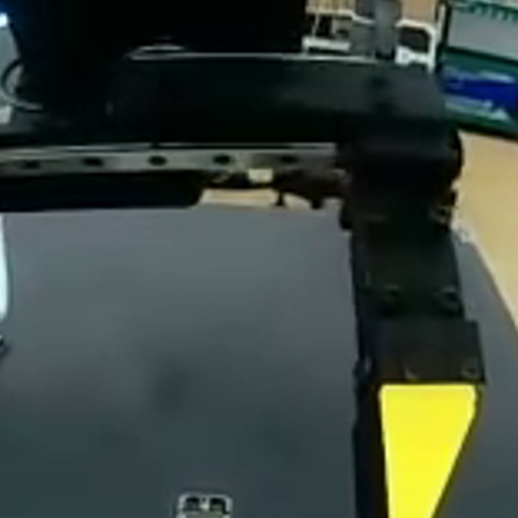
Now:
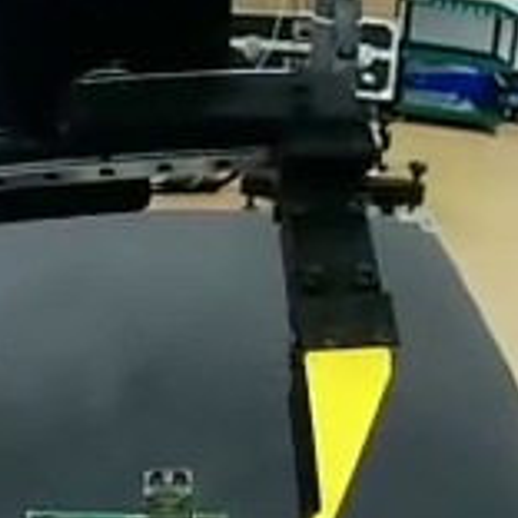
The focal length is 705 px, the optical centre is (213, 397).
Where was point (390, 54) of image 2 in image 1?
[427, 58]
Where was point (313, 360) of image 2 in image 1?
[389, 394]
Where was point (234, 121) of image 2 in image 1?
[304, 112]
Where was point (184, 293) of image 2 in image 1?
[216, 291]
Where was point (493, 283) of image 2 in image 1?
out of view
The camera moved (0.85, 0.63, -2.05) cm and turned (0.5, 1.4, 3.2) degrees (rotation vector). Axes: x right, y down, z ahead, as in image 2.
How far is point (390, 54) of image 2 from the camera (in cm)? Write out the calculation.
Same point in image 1: (427, 58)
Lens distortion: too large to triangulate
Estimated depth ~ 311.1 cm
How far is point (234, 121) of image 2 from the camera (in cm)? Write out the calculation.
Same point in image 1: (304, 112)
Lens distortion: too large to triangulate
Estimated depth ~ 16.5 cm
